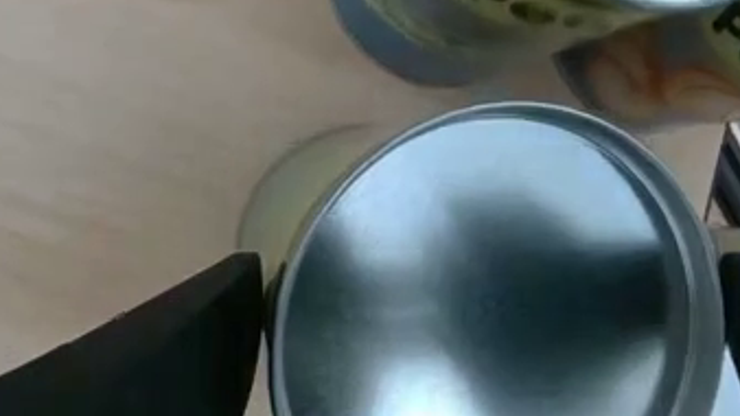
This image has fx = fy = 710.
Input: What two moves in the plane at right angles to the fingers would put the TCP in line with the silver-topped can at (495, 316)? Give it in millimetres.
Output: left: 0; down: 11
